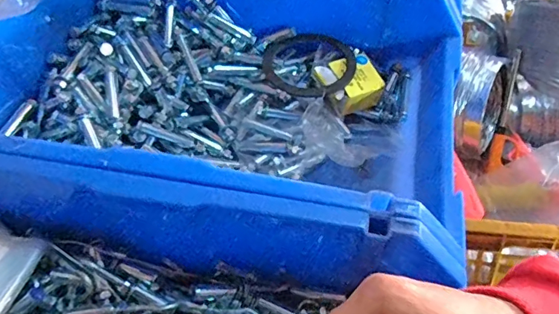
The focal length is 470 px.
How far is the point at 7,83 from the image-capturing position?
46.8 centimetres

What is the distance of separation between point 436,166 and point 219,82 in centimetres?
26.9

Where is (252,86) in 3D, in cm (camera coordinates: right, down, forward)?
(-2.8, -8.4, 54.8)

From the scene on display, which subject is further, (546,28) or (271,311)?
(546,28)

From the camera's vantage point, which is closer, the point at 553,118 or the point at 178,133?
the point at 178,133

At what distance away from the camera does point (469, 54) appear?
0.679 metres

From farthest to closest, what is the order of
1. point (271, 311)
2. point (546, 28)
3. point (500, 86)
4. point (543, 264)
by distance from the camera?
point (500, 86), point (546, 28), point (271, 311), point (543, 264)

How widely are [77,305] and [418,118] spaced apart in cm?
38.0

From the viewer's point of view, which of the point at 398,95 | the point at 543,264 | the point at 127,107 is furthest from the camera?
the point at 398,95

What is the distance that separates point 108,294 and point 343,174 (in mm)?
251

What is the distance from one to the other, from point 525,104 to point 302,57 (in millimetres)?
484

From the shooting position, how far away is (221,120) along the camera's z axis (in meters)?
0.540

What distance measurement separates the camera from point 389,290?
227mm

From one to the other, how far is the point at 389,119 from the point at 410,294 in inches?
13.52

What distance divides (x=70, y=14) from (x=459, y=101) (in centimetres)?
51.0

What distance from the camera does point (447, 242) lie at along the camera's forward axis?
13.66 inches

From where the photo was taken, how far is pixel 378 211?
321 millimetres

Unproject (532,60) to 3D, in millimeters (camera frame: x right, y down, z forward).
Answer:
(384, -146, 657)

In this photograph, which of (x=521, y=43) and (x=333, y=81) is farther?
(x=521, y=43)

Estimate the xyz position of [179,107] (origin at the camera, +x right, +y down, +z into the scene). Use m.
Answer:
(-0.107, -0.056, 0.534)

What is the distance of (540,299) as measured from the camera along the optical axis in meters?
0.256

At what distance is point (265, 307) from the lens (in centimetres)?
41.1

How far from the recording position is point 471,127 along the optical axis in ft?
2.148
